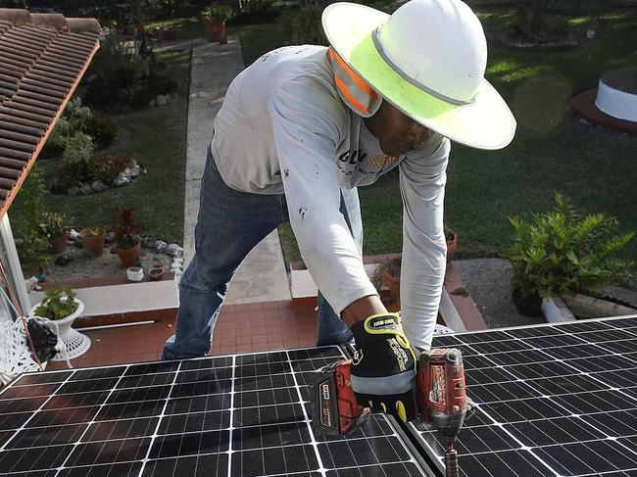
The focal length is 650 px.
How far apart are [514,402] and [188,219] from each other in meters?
7.46

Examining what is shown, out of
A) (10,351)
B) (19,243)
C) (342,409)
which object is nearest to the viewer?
(342,409)

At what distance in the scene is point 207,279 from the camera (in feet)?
13.4

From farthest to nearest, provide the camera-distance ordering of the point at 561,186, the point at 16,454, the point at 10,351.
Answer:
the point at 561,186, the point at 10,351, the point at 16,454

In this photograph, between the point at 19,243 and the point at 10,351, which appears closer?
the point at 10,351

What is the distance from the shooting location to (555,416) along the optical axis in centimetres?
299

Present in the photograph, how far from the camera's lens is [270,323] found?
24.1 ft

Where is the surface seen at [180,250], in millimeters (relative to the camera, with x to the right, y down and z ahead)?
(-1879, 160, 8906)

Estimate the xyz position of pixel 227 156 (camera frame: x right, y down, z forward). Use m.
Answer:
(-0.47, -0.43, 3.40)

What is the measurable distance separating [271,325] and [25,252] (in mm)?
3288

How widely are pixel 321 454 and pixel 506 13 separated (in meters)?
21.1

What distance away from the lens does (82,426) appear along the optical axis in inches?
127

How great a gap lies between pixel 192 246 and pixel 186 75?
10103 mm

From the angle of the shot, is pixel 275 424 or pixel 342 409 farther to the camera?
pixel 275 424

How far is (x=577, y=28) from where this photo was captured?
19016mm

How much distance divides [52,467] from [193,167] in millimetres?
9561

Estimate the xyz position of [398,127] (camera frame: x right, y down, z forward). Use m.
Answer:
(0.32, -0.45, 2.63)

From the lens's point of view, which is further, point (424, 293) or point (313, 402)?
point (424, 293)

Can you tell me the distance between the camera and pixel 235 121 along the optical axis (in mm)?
3148

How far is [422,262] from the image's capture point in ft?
10.5

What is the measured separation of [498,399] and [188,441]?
59.3 inches

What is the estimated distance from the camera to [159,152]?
1284 cm

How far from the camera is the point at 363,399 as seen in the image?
86.9 inches
